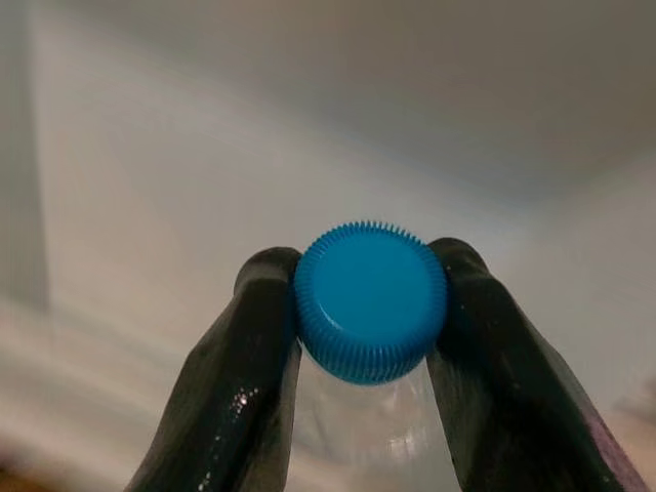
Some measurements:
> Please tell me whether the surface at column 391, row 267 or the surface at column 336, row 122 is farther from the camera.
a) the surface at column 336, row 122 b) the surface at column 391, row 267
a) the surface at column 336, row 122
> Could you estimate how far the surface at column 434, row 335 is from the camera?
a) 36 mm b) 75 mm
b) 75 mm
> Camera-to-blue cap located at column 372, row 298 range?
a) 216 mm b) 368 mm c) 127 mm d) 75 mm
d) 75 mm
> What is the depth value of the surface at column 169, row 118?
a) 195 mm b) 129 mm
a) 195 mm
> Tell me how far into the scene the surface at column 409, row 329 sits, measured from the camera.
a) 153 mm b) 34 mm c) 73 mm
c) 73 mm
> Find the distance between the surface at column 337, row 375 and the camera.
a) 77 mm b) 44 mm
a) 77 mm
